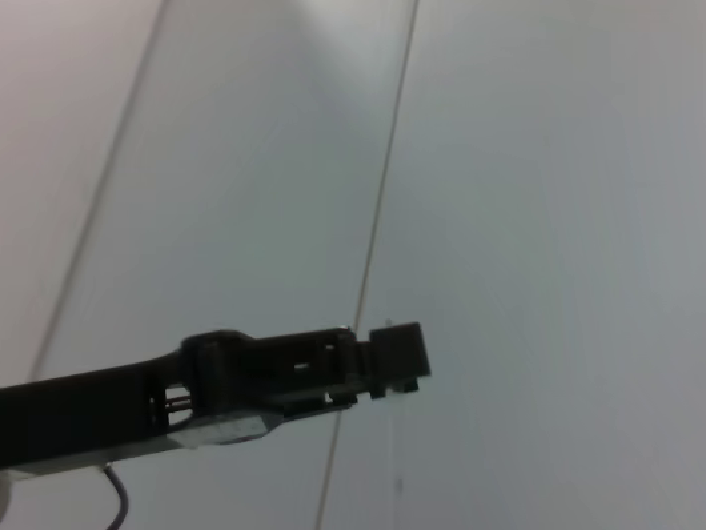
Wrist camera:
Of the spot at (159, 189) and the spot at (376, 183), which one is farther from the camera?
the spot at (159, 189)
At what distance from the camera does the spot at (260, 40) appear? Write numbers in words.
eighty-seven centimetres
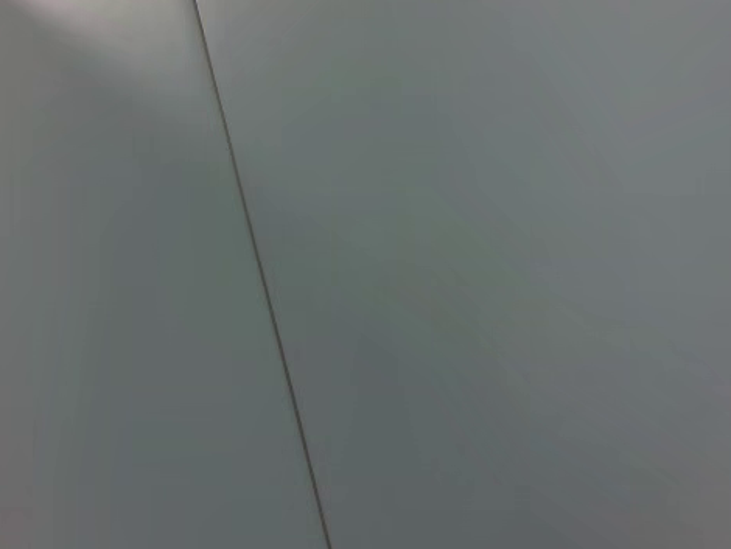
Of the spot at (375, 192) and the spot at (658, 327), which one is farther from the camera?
the spot at (375, 192)
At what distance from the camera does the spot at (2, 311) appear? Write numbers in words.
eighty-one centimetres
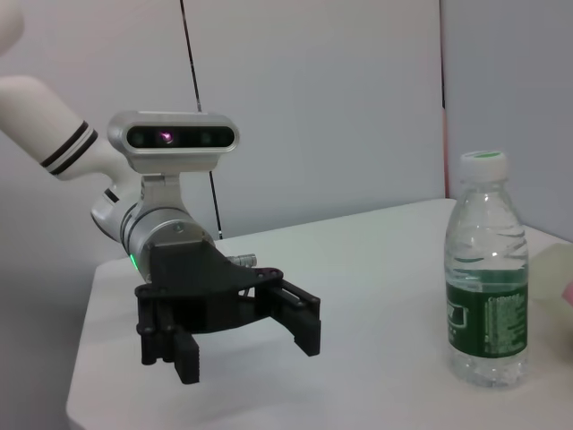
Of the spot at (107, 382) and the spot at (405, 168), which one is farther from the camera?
the spot at (405, 168)
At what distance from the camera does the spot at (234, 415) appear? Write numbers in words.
forty-three centimetres
